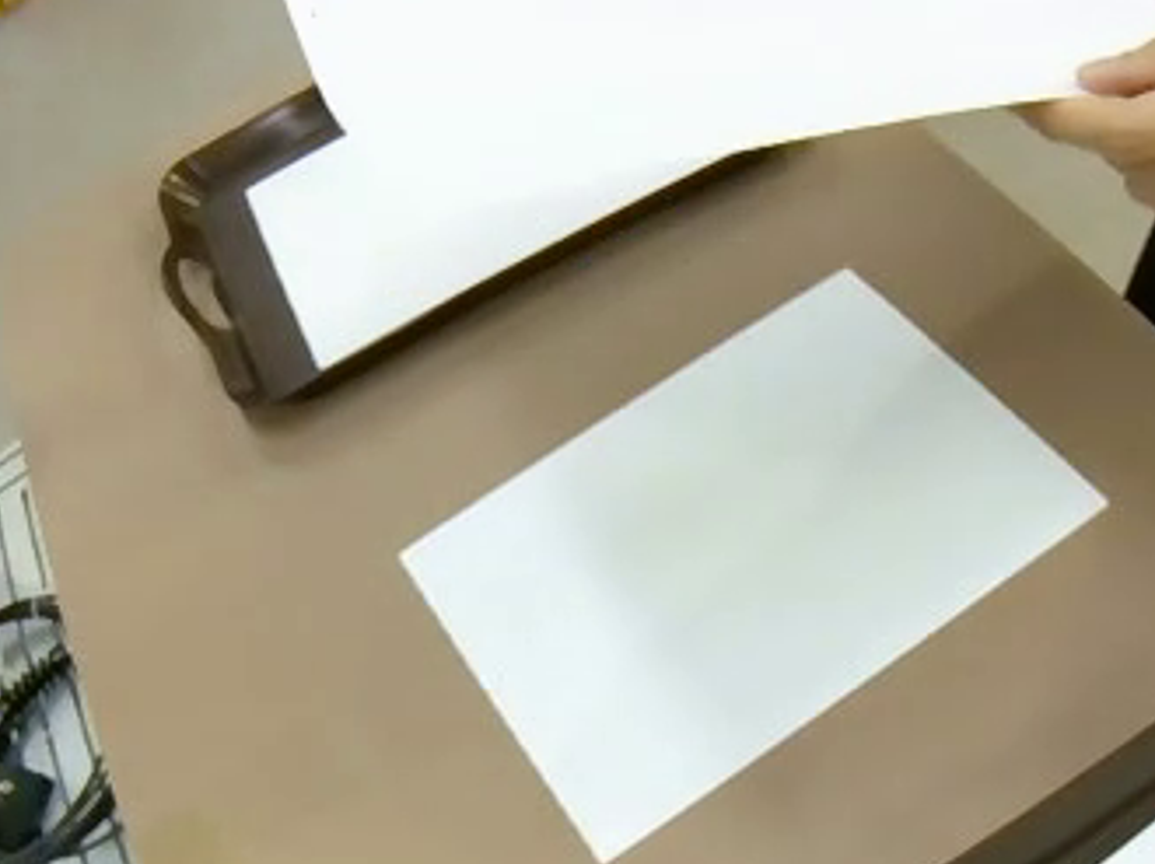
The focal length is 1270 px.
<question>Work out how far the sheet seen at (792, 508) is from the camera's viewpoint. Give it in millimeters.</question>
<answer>Maybe 623 mm.</answer>
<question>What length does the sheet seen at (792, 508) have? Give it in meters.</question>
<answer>It's 0.292 m long.</answer>
